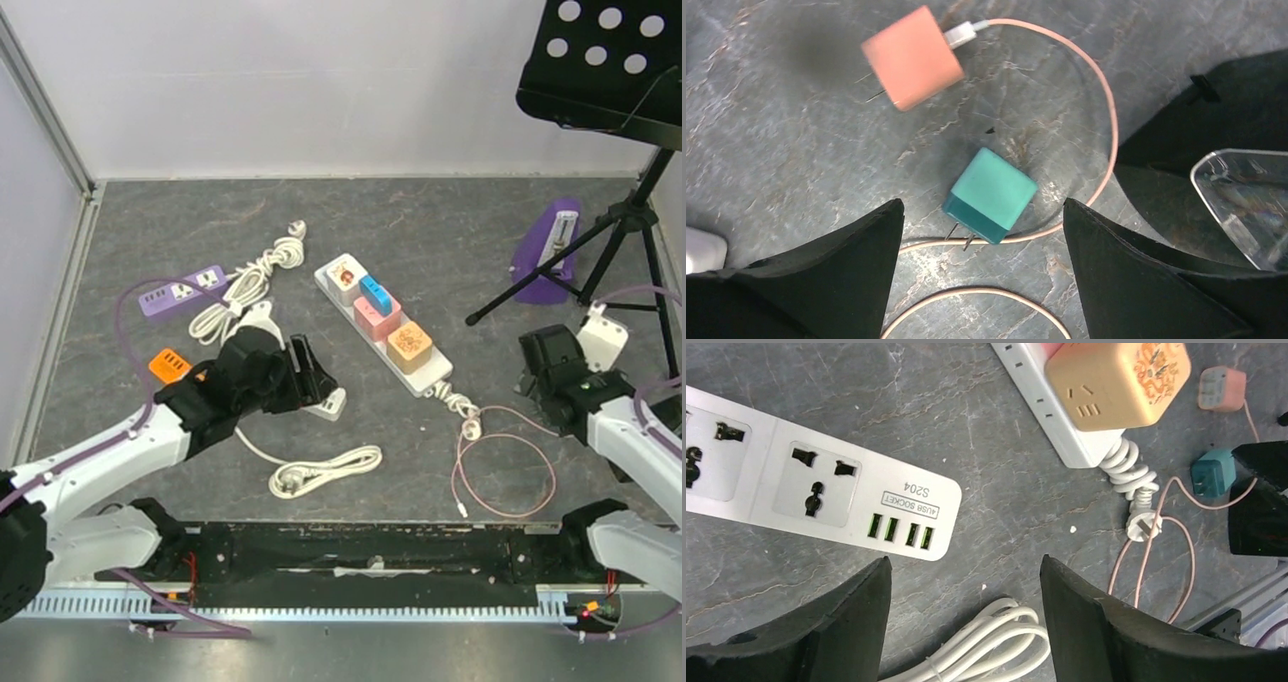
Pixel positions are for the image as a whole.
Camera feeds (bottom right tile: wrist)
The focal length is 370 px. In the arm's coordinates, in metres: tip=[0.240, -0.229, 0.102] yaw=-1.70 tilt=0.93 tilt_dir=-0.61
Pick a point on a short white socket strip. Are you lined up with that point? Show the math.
Short white socket strip: at (773, 477)
Spot straight below the gripper: (906, 546)
Gap right in the image ≈ -0.062 m
Gap up in the image ≈ 0.037 m
Image right, in the arm's axes = (cos(yaw), sin(yaw)) = (cos(-1.70), sin(-1.70)) = (-0.129, -0.992)
Image up, in the arm's axes = (-sin(yaw), cos(yaw)) = (0.992, -0.129)
Move = gap right · image right + gap up · image up = -0.062 · (-0.129, -0.992) + 0.037 · (0.992, -0.129) = (0.045, 0.057) m
Target = tip + move = (0.240, -0.229) + (0.045, 0.057) = (0.285, -0.172) m
Length of the move = √(0.045² + 0.057²) = 0.073 m
Lined up (within 0.02 m)? 0.073 ≥ 0.02, so no
